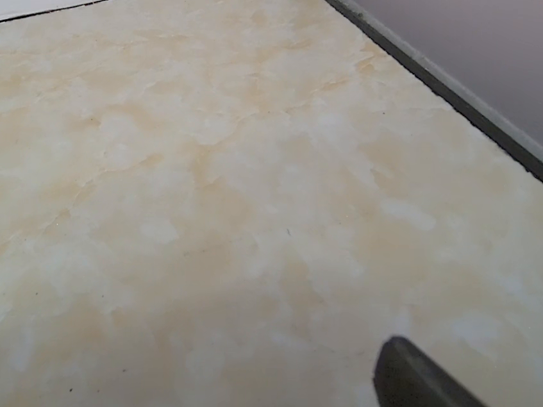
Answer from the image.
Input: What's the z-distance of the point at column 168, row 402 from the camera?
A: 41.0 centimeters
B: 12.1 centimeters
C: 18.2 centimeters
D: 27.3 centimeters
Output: C
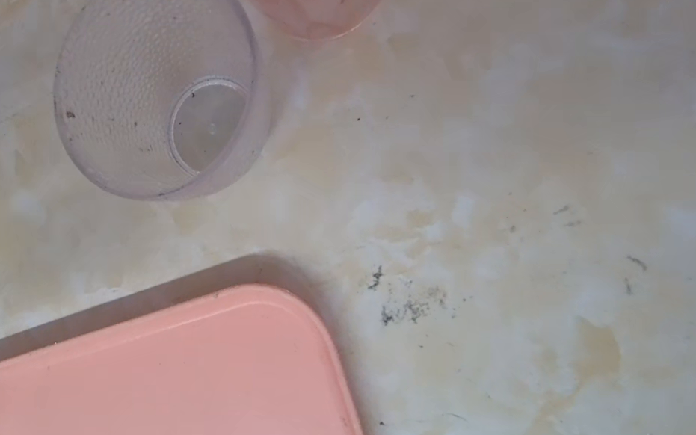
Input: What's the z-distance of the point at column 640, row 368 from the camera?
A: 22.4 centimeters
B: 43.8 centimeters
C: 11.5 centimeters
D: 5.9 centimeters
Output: A
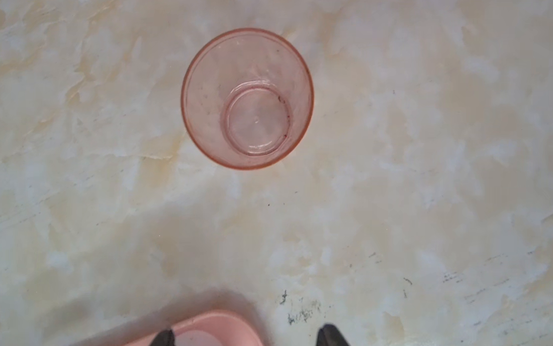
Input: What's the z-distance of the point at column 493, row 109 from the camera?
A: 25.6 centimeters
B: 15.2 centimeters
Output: A
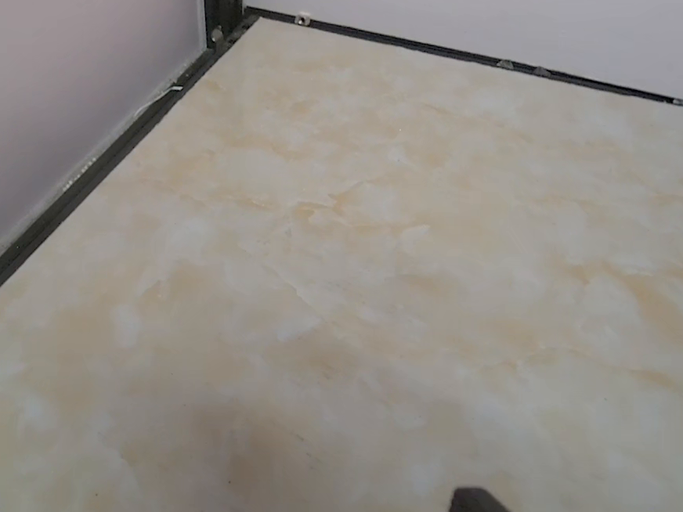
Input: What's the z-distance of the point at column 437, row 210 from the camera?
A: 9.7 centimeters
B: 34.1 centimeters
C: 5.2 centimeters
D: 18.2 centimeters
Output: B
